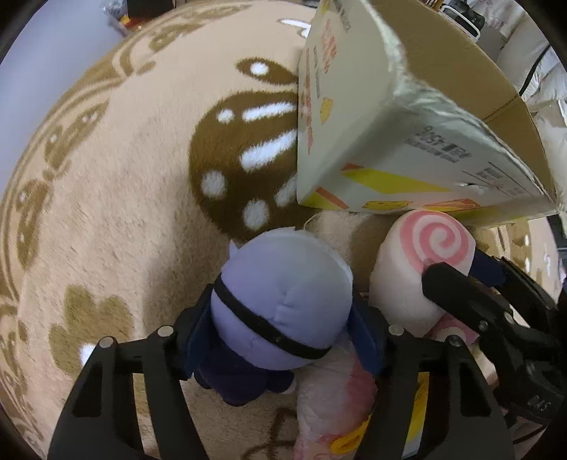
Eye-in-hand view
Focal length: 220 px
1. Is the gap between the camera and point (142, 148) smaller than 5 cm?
Nope.
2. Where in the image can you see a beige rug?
(124, 177)
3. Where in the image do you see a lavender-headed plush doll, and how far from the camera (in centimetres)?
(284, 304), 8 cm
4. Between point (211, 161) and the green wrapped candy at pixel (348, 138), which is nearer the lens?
The camera can't see the green wrapped candy from here.
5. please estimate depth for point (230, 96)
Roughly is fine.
15 cm.
